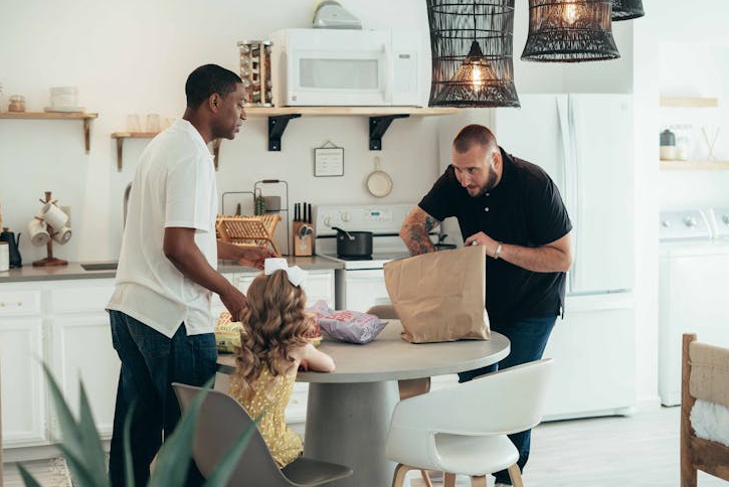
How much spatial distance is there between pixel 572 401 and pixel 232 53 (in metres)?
2.57

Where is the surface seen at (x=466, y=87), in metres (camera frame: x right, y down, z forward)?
(0.31, -0.47, 2.82)

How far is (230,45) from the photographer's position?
16.2 ft

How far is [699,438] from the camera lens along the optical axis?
3.05m

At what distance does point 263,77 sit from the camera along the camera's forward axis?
15.3 feet

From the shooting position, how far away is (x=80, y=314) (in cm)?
426

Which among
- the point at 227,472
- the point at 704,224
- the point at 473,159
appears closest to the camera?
the point at 227,472

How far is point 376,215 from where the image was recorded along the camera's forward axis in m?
5.24

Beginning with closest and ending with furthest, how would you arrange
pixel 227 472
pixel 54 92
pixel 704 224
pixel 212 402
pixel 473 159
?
pixel 227 472, pixel 212 402, pixel 473 159, pixel 54 92, pixel 704 224

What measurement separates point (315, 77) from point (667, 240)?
2481mm

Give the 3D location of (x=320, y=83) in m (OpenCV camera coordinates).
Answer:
(-0.22, -0.81, 4.70)

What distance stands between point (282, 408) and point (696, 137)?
4362 millimetres

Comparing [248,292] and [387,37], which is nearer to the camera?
[248,292]

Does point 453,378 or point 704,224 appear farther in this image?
point 704,224

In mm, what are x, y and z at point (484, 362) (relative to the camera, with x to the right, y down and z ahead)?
(331, 330, 2569)

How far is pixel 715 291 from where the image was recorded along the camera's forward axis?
17.2ft

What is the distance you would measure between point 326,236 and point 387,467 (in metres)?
2.38

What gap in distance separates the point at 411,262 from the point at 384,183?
2476mm

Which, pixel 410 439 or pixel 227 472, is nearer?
pixel 227 472

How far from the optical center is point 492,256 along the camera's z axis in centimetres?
310

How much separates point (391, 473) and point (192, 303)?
2.82 feet

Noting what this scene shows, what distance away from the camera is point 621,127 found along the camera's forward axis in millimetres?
4840

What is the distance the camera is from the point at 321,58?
15.4 feet
